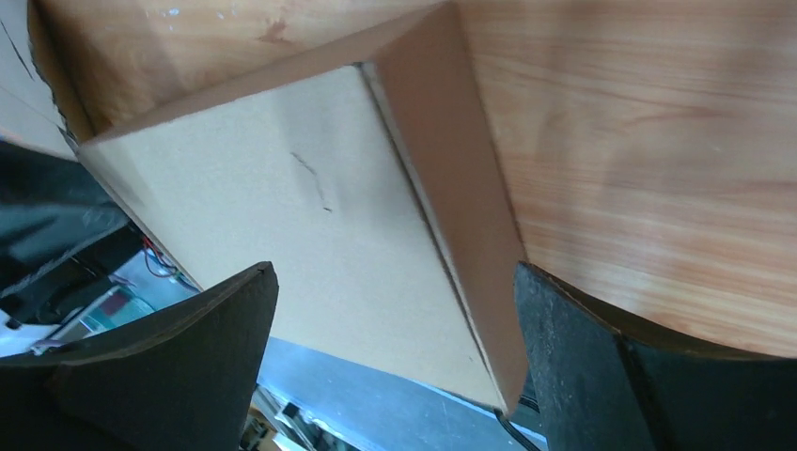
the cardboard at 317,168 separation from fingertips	0.045 m.
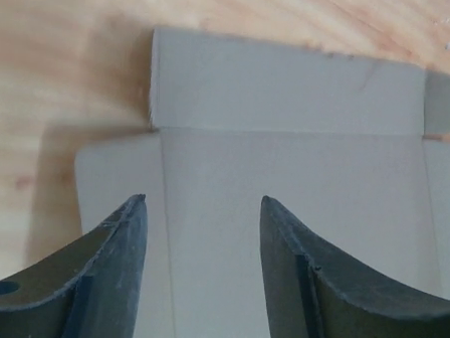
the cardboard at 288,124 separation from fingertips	0.179 m.
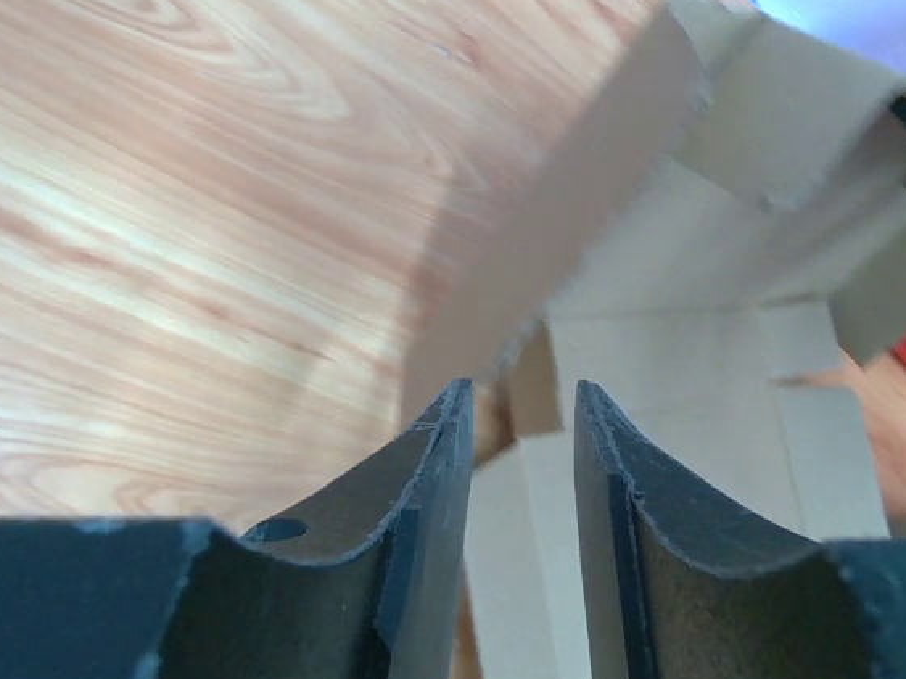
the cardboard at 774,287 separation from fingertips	0.376 m.
